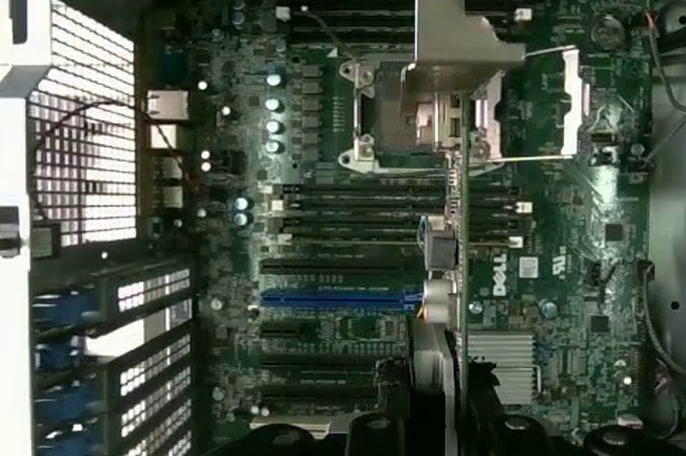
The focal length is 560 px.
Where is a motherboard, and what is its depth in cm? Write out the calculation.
Location: (315, 172)
Endpoints: (159, 206), (646, 202)
Apparent span = sqrt((646 - 159)**2 + (206 - 202)**2) = 487 px
True span ~ 30.2 cm
Depth = focal length * true span / apparent span = 560 * 30.2 / 487 = 34.7 cm
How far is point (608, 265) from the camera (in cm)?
35.0
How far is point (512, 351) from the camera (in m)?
0.348
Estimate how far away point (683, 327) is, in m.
0.364
